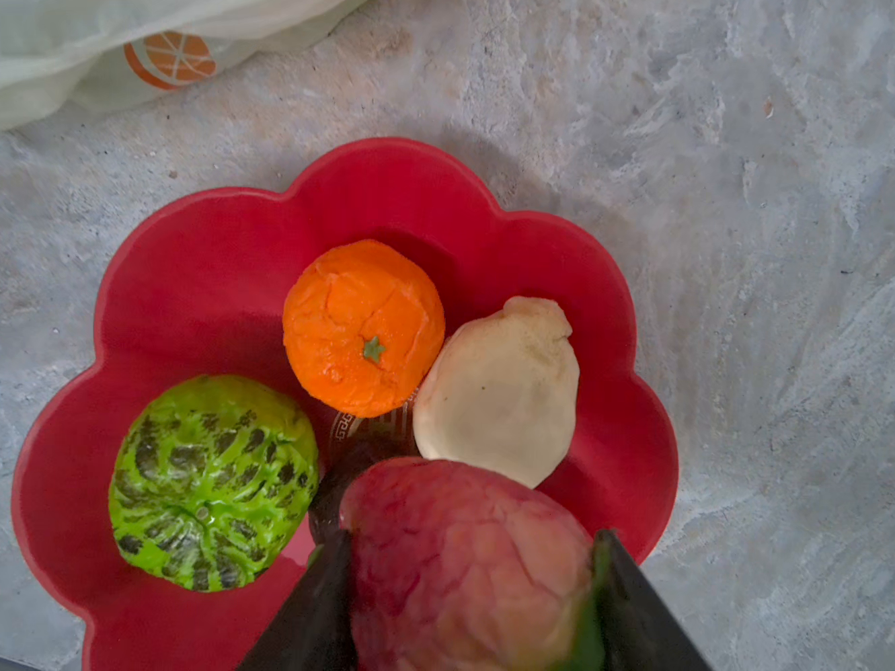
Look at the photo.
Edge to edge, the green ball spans 7 cm.
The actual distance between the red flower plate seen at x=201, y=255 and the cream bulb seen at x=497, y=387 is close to 13 cm.
